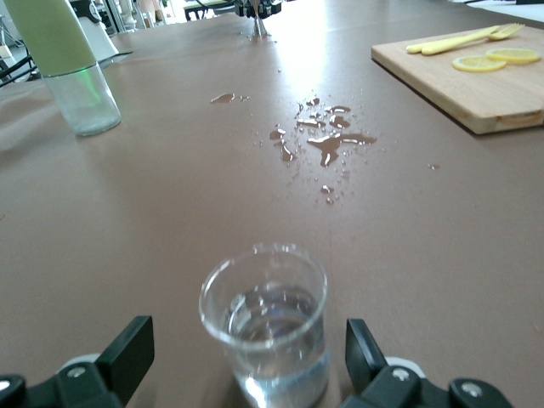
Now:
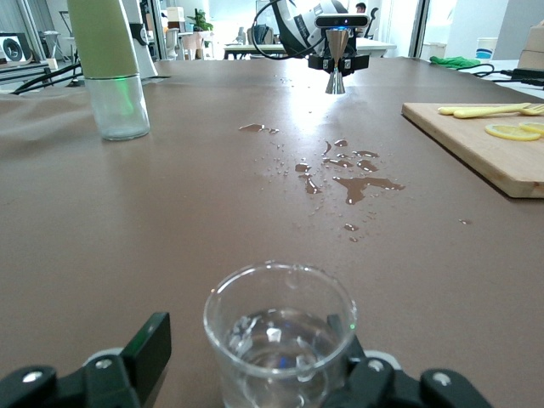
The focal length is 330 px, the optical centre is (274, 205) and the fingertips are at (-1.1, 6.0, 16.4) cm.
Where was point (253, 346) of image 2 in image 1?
[250, 317]
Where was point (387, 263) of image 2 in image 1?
[361, 221]
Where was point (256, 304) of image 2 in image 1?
[245, 285]
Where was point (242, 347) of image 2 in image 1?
[238, 322]
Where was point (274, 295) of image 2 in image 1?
[260, 274]
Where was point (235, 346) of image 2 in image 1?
[229, 324]
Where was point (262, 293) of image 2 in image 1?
[249, 275]
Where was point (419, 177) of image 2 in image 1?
[390, 126]
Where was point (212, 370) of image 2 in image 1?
[214, 356]
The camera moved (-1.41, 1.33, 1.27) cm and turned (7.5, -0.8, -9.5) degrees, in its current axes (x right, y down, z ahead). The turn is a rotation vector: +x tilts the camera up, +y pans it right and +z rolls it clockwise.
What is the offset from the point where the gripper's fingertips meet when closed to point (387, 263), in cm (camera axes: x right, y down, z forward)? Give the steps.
Match in image 1: (361, 221)
Lens distortion: small
Without the rotation = (361, 221) rotated by (-7.5, 0.8, 9.5) degrees = (360, 280)
Parallax in x = 360 - 387 = -27 px
Pixels from centre = 360 - 274 = 86 px
Depth = (focal length * move right - pixels from centre * move ahead) / parallax = (330 * (-1.41) - 86 * 1.27) / (-27) = (-465.3 - 109.22) / (-27) = -574.52 / (-27) = 21.3 cm
Right of the camera = (x - centre x) * depth / focal length = (387 - 274) * 21.3 / 330 = 7.3 cm
Down from the camera = (y - centre y) * depth / focal length = (263 - 205) * 21.3 / 330 = 3.7 cm
Offset = (right, down, depth) - fingertips = (7.3, 3.7, 21.3) - (-1.1, 6.0, 16.4) = (8.4, -2.3, 4.9) cm
Between the fingers? no
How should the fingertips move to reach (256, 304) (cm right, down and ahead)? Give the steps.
Match in image 1: (245, 285)
Lens distortion: small
Without the rotation = (245, 285) rotated by (-7.5, 0.8, 9.5) degrees = (232, 326)
Parallax in x = 232 - 256 = -24 px
Pixels from centre = 232 - 274 = -42 px
Depth = (focal length * move right - pixels from centre * move ahead) / parallax = (330 * (-1.41) - (-42) * 1.27) / (-24) = (-465.3 - (-53.34)) / (-24) = -411.96 / (-24) = 17.2 cm
Right of the camera = (x - centre x) * depth / focal length = (256 - 274) * 17.2 / 330 = -0.9 cm
Down from the camera = (y - centre y) * depth / focal length = (304 - 205) * 17.2 / 330 = 5.2 cm
Offset = (right, down, depth) - fingertips = (-0.9, 5.2, 17.2) - (-1.1, 6.0, 16.4) = (0.2, -0.8, 0.8) cm
Between the fingers? maybe
